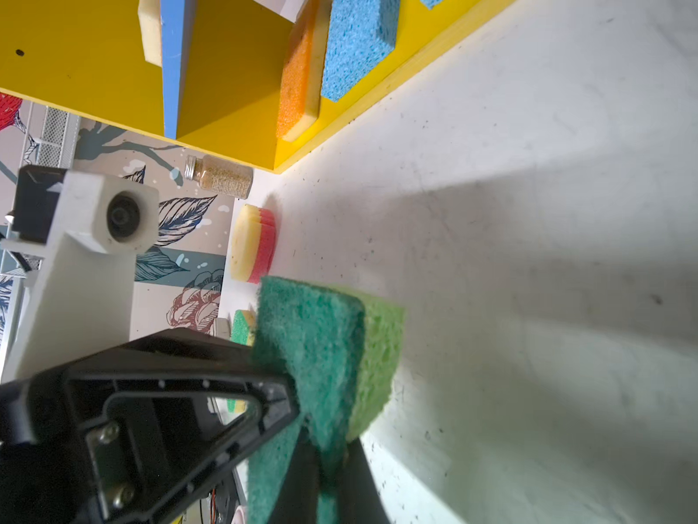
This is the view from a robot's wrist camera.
Q: Please verify whether the lens is less than 5.7 cm from the spot at pixel (x=111, y=395). (yes/no)
A: No.
Q: Where along the depth axis is the spot at pixel (x=509, y=343), counting from the camera?
A: About 12.0 cm.
Q: Which of the spot at pixel (x=17, y=298) and the spot at pixel (x=434, y=298) is the camera farther from?
A: The spot at pixel (x=17, y=298).
Q: What's nearer the camera in this picture, the spot at pixel (x=485, y=82) or the spot at pixel (x=638, y=438)?
A: The spot at pixel (x=638, y=438).
Q: Please estimate how far the spot at pixel (x=434, y=298) lies from the spot at pixel (x=111, y=395).
A: About 14.1 cm.
Q: Range to the spot at pixel (x=117, y=422)?
A: About 10.2 cm.
Q: Compute the norm of the vector from the spot at pixel (x=17, y=298) to the spot at pixel (x=117, y=422).
A: About 70.2 cm.
Q: I want to know how far the spot at pixel (x=638, y=438) is from the spot at pixel (x=509, y=343).
A: About 4.0 cm.
